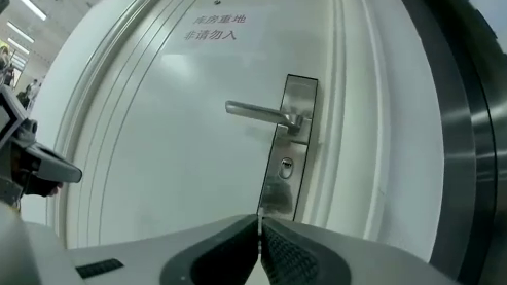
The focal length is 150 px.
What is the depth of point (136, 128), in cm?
34.6
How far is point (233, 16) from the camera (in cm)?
42.3
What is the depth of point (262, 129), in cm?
31.7
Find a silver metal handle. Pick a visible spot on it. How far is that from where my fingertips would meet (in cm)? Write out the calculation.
Where the fingertips would meet: at (257, 212), depth ≈ 10.7 cm
Silver metal handle: at (291, 120), depth ≈ 24.9 cm
Ahead = object depth - fingertip depth = 24.9 - 10.7 = 14.2 cm
Right of the fingertips ≈ 4.6 cm
Down from the fingertips ≈ -8.3 cm
Distance = √(ahead² + right² + down²) = √(14.2² + 4.6² + (-8.3)²) = 17.1 cm
